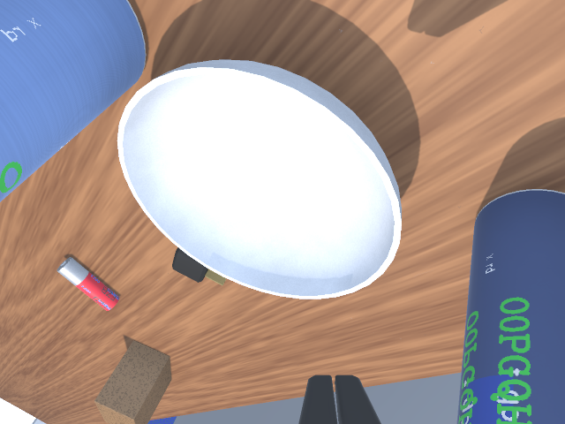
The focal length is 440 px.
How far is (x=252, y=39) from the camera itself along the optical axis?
0.201m

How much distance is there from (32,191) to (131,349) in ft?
0.812

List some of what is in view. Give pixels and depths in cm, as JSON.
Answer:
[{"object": "box", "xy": [135, 386], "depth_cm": 50.8}, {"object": "charger", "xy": [194, 268], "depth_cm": 33.4}, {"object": "battery", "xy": [88, 283], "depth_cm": 43.7}, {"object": "can", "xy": [516, 313], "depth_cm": 15.9}, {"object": "bowl", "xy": [262, 177], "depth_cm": 25.6}]

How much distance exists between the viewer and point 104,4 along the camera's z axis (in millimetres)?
194

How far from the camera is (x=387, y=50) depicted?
183mm

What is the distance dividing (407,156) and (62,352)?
687 millimetres

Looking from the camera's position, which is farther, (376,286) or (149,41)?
(376,286)

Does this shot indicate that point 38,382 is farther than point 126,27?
Yes

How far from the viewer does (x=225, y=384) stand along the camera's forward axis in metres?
0.539

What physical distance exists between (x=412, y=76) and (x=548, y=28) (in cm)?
5.0

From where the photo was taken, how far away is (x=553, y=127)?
0.593 feet

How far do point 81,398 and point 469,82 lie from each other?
0.982 m

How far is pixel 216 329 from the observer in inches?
17.17

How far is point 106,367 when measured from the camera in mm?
673

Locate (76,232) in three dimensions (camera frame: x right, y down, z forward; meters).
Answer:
(-0.187, 0.019, 0.397)

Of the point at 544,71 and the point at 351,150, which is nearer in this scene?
the point at 544,71

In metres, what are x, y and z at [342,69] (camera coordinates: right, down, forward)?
(0.027, -0.064, 0.196)

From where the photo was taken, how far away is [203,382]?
561 millimetres
